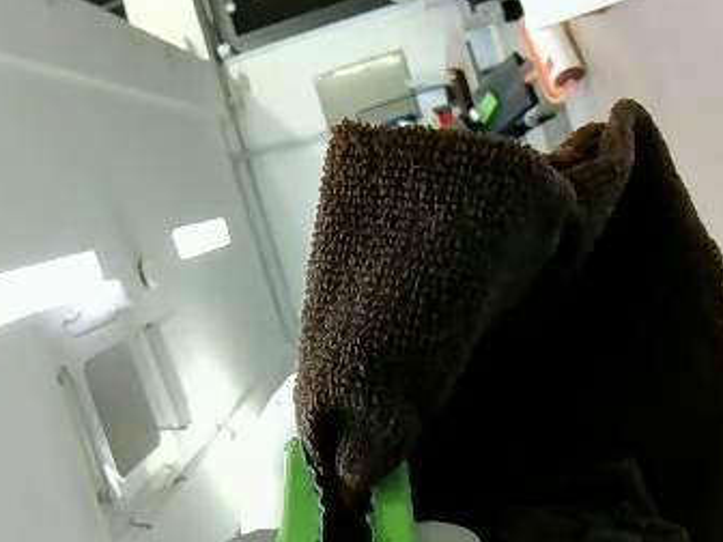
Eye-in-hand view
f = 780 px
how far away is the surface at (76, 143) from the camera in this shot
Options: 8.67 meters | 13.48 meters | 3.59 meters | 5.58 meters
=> 3.59 meters
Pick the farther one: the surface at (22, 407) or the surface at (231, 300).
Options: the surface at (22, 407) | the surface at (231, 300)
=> the surface at (231, 300)
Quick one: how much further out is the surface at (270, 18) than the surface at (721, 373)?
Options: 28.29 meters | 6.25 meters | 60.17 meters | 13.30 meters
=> 6.25 meters
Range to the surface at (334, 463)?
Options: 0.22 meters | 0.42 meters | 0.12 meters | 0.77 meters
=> 0.12 meters
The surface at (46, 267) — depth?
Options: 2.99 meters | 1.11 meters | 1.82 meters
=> 2.99 meters
